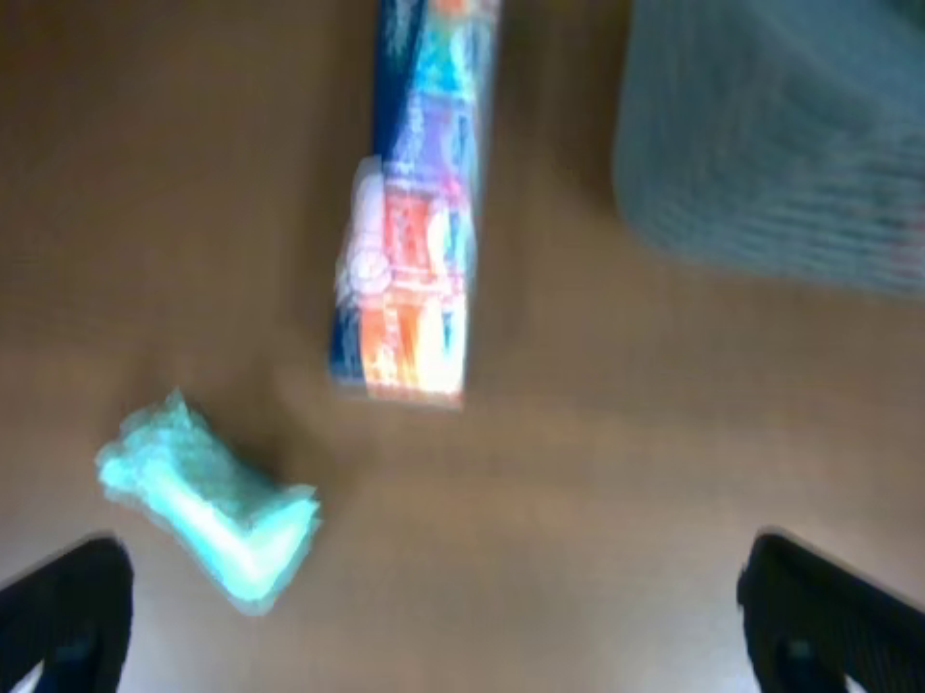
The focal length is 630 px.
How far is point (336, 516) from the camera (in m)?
0.384
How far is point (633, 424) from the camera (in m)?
0.390
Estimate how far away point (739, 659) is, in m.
0.375
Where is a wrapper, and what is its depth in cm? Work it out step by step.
Location: (405, 282)
Edges: (354, 191), (478, 204)
Size in pixels = √((478 - 354)² + (204 - 191)²) = 125 px
Physical size ≈ 7.0 cm
Distance = focal length · physical size / size in pixels = 630 · 7.0 / 125 = 35.3 cm
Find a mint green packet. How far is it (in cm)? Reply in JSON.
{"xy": [241, 520], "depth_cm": 33.9}
